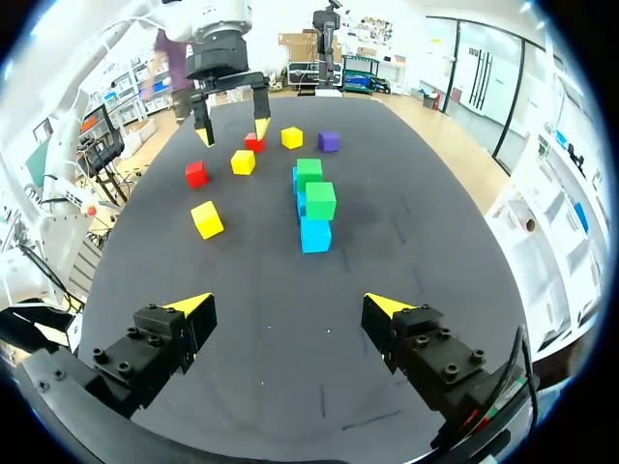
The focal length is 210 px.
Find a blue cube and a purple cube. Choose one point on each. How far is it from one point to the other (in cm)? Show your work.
Blue cube: at (314, 231), depth ≈ 21.3 cm
Purple cube: at (327, 139), depth ≈ 34.4 cm
Offset in the image plane ≈ 16.5 cm
Depth offset = 34.4 − 21.3 = 13.1 cm
Distance = √(offset in the image plane² + depth offset²) = √(16.5² + 13.1²) = 21.1 cm
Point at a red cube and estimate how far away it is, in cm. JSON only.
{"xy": [196, 173], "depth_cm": 29.6}
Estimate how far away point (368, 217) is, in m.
0.26
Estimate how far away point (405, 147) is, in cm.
38.9
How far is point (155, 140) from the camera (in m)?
2.19
